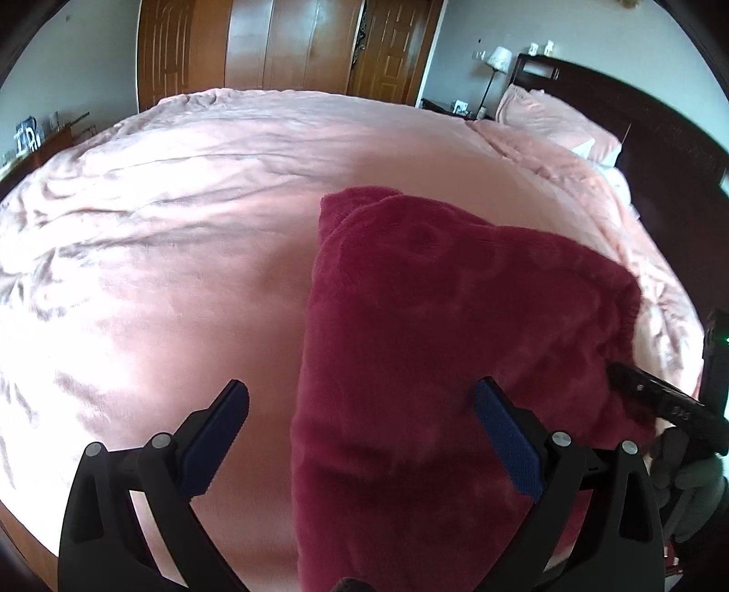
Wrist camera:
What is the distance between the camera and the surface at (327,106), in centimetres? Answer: 86.9 centimetres.
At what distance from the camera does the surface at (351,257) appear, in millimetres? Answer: 132 millimetres.
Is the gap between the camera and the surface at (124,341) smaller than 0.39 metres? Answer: Yes.
